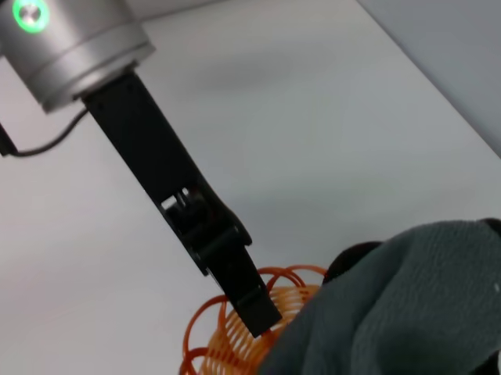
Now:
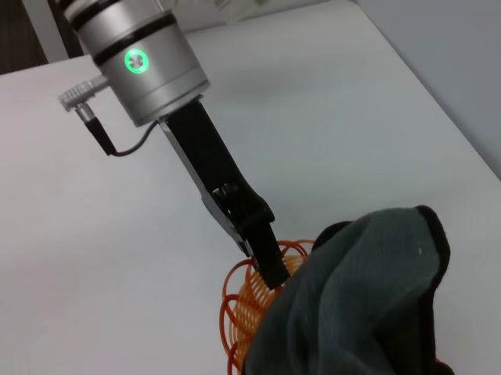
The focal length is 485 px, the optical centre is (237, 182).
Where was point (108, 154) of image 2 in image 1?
[5, 154]
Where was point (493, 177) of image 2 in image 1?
out of view
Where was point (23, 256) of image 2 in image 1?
out of view
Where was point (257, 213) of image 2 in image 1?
[227, 233]
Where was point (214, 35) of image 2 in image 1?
[187, 16]
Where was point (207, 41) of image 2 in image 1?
[180, 23]
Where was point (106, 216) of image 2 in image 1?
[54, 233]
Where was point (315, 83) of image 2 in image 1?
[306, 66]
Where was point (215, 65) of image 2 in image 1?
[189, 49]
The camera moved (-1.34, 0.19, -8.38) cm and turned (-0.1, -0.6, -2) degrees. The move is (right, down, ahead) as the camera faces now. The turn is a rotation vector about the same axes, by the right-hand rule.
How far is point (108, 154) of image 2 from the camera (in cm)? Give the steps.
In image 1: (5, 154)
Lens distortion: small
Without the rotation = (5, 154) rotated by (0.1, 0.6, 2) degrees = (12, 145)
Parallax in x = 12 - 108 = -96 px
Pixels from centre = 12 - 237 = -225 px
Depth = (focal length × move right - pixels from centre × move ahead) / parallax = (485 × (-1.34) - (-225) × (-8.38)) / (-96) = (-649.9 - 1885.5) / (-96) = -2535.4 / (-96) = 26.4 cm
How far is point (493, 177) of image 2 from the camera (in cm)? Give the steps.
In image 1: out of view, so can't triangulate
Depth ≈ 49.7 cm
